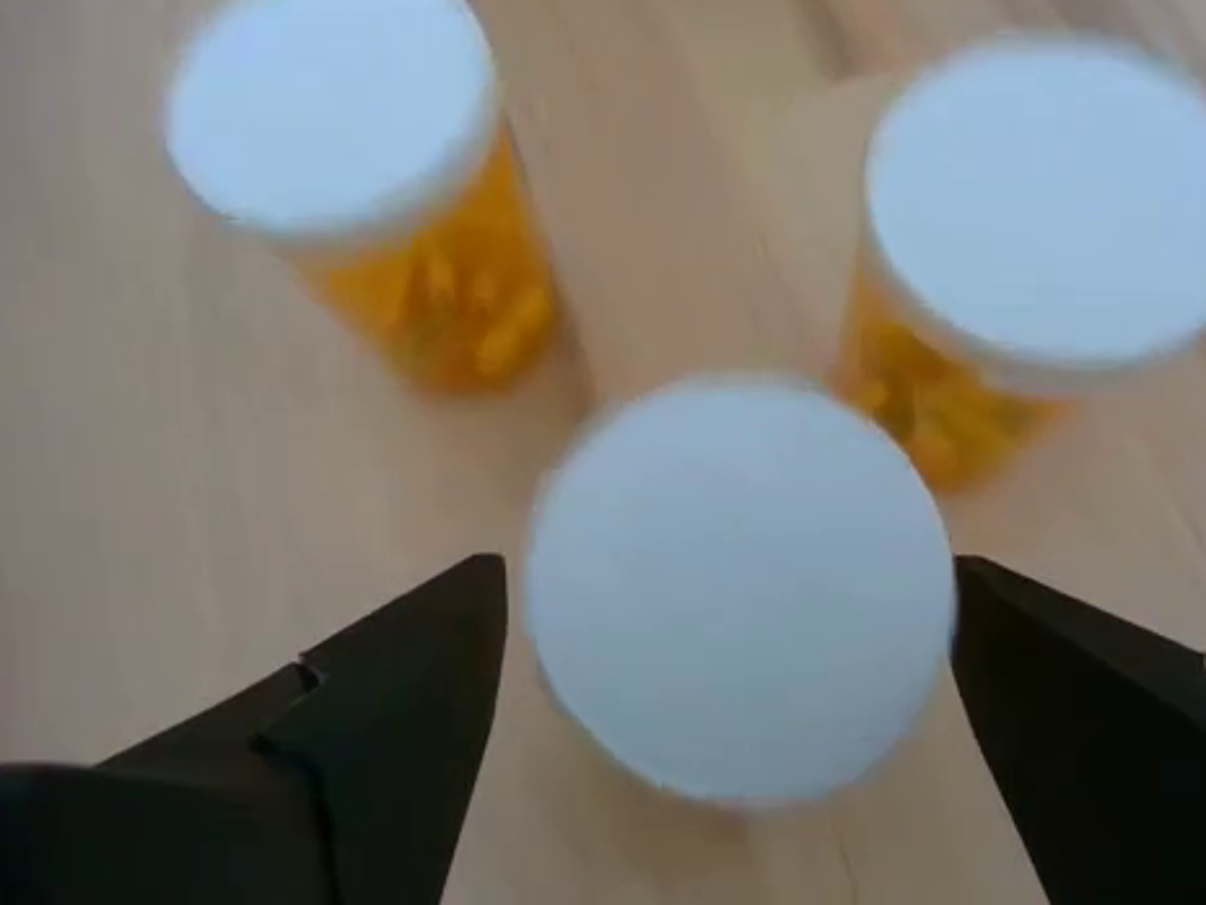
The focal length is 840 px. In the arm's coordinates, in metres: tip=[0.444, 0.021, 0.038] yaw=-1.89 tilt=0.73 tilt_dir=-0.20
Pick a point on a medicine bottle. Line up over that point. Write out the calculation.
Medicine bottle: pixel (737, 582)
Where the gripper would land: (741, 587)
Gap right in the image ≈ 0.000 m
Gap up in the image ≈ -0.004 m
Image right, in the arm's axes = (cos(yaw), sin(yaw)) = (cos(-1.89), sin(-1.89)) = (-0.314, -0.949)
Image up, in the arm's axes = (-sin(yaw), cos(yaw)) = (0.949, -0.314)
Move = gap right · image right + gap up · image up = 0.000 · (-0.314, -0.949) + (-0.004) · (0.949, -0.314) = (-0.004, 0.001) m
Target = tip + move = (0.444, 0.021) + (-0.004, 0.001) = (0.440, 0.022) m
Distance to move = √((-0.004)² + 0.001²) = 0.004 m
Already lined up (within 0.02 m)? 0.004 < 0.02, so yes
